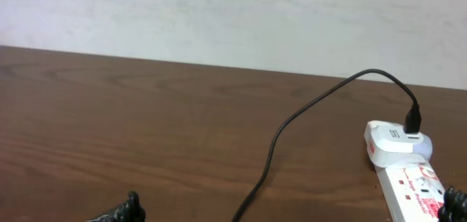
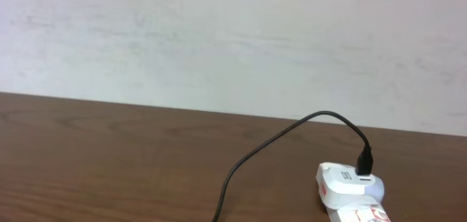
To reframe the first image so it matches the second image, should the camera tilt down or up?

Up.

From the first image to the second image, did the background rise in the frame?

No.

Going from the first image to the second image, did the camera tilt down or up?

Up.

